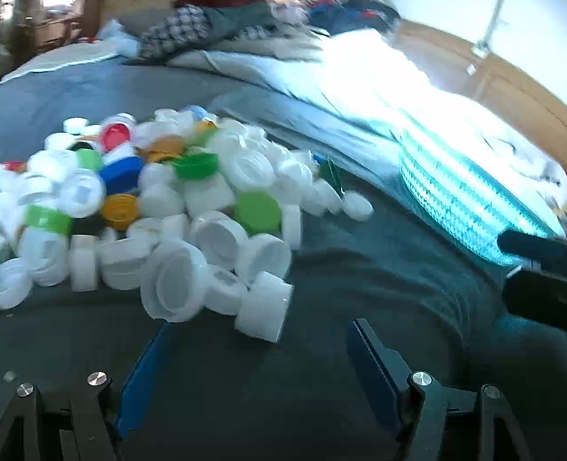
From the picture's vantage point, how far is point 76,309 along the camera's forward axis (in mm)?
114

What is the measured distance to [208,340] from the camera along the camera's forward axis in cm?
13.1

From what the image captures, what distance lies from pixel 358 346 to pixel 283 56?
842 millimetres

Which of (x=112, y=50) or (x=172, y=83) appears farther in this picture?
(x=112, y=50)

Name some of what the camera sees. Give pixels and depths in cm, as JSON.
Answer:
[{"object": "white cap", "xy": [263, 309], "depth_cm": 12.5}]

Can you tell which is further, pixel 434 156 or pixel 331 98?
pixel 331 98

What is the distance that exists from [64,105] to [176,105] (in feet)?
0.65

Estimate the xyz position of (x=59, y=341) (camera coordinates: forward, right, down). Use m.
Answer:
(0.098, -0.116, 0.056)

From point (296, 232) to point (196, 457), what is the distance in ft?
0.48

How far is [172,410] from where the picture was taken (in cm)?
9.8

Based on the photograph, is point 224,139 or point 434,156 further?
point 434,156

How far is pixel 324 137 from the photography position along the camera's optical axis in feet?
1.43

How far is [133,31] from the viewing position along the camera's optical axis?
2.049 ft

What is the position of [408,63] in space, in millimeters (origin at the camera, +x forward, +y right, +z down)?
(1091, 647, -848)

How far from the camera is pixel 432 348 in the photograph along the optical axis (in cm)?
17.5

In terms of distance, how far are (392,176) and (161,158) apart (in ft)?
1.15

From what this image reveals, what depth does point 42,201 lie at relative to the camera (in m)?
0.12

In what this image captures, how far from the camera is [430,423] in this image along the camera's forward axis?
0.168 feet
